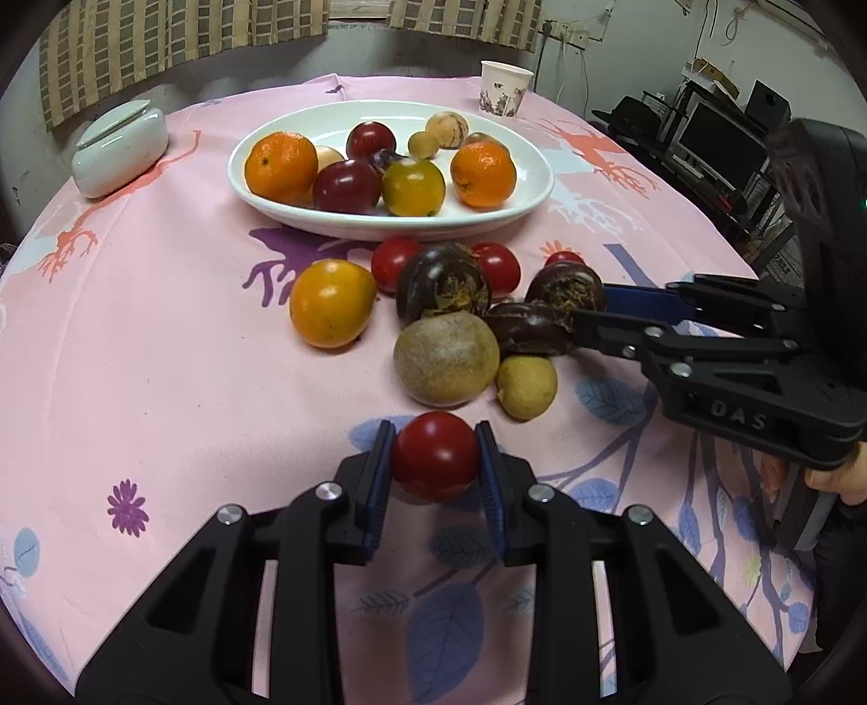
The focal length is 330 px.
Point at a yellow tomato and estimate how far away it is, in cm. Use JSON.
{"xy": [331, 303], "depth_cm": 12.9}
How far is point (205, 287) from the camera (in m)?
0.16
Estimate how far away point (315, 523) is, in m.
0.07
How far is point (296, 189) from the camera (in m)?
0.16
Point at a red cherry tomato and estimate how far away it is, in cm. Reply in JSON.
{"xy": [433, 455], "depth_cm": 9.9}
